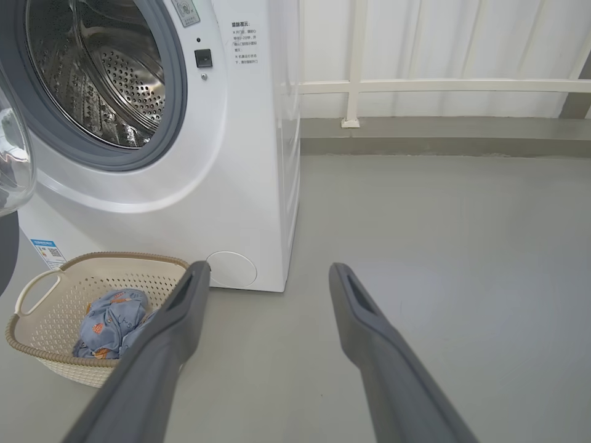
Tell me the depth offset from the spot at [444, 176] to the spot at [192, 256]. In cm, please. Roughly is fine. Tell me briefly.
Close to -46cm.
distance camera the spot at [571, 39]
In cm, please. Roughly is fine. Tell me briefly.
Close to 103cm.
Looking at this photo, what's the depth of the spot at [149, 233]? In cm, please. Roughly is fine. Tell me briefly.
56cm or so.
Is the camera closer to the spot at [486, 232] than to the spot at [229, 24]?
nope
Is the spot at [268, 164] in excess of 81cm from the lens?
nope
